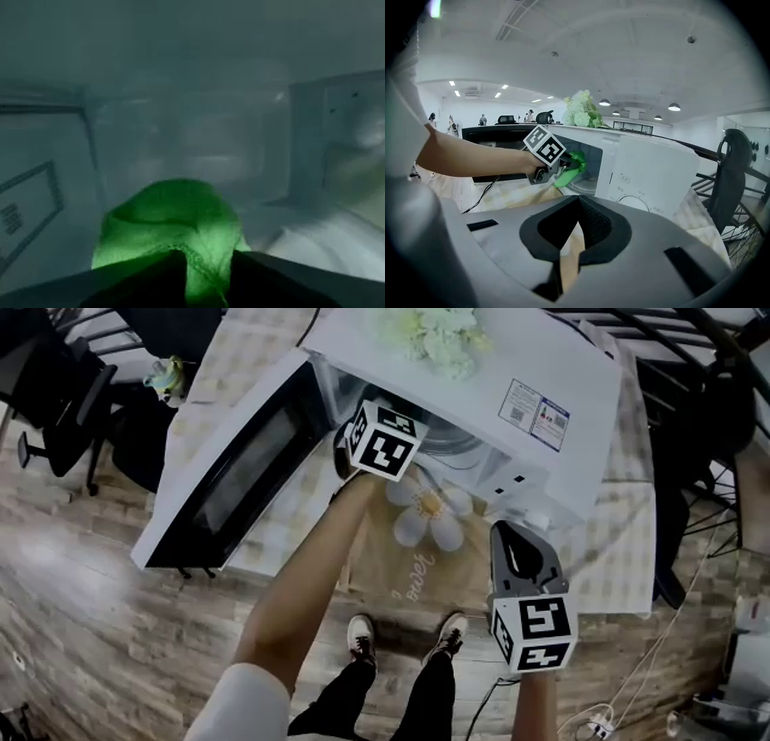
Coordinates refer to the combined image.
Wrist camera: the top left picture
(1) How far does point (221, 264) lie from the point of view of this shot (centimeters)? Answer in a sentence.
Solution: Point (221, 264) sits 9.2 cm from the camera.
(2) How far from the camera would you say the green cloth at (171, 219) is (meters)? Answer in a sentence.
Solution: The camera sees the green cloth at (171, 219) at a depth of 0.100 m.
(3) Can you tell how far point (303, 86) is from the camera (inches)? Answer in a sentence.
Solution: In this image, the depth of point (303, 86) is roughly 9.3 in.
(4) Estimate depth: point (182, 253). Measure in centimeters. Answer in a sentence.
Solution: The range from the camera to point (182, 253) is 9.1 cm.
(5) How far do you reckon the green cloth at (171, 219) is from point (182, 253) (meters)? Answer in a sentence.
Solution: The vector from the green cloth at (171, 219) to point (182, 253) has a length of 0.017 m.
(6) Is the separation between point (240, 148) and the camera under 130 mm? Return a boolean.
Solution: false
